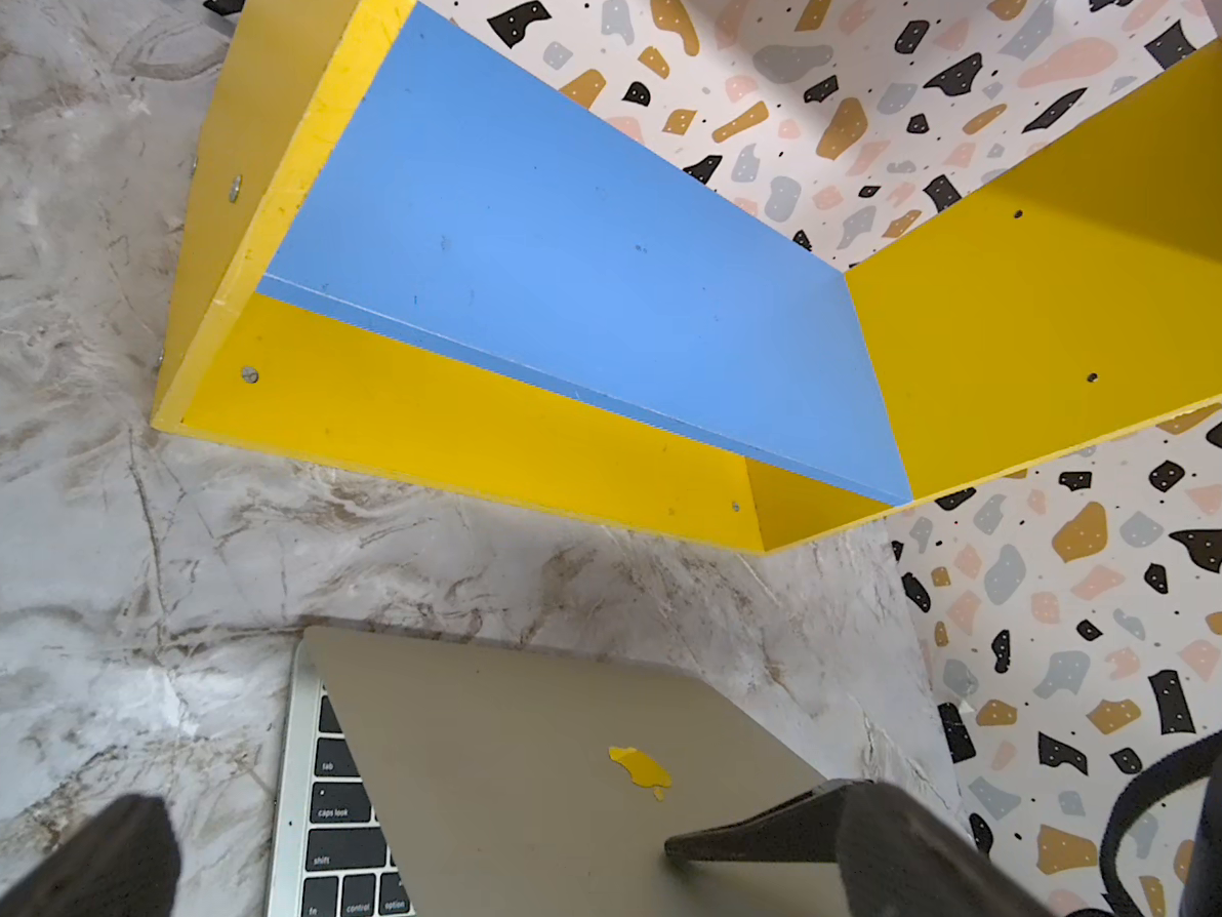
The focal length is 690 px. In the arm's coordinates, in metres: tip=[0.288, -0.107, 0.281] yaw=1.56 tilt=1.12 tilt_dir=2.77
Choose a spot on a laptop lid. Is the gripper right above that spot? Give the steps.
Laptop lid: at (551, 816)
Where the gripper would land: (124, 853)
Error right in the image ≈ 0.133 m
Error up in the image ≈ 0.011 m
Image right, in the arm's axes = (cos(yaw), sin(yaw)) = (cos(1.56), sin(1.56)) = (0.011, 1.000)
Image up, in the arm's axes = (-sin(yaw), cos(yaw)) = (-1.000, 0.011)
Move = error right · image right + error up · image up = 0.133 · (0.011, 1.000) + 0.011 · (-1.000, 0.011) = (-0.010, 0.133) m
New position = tip + move = (0.288, -0.107) + (-0.010, 0.133) = (0.278, 0.026) m
Distance to move = √((-0.010)² + 0.133²) = 0.133 m
Lined up (within 0.02 m)? 0.133 ≥ 0.02, so no
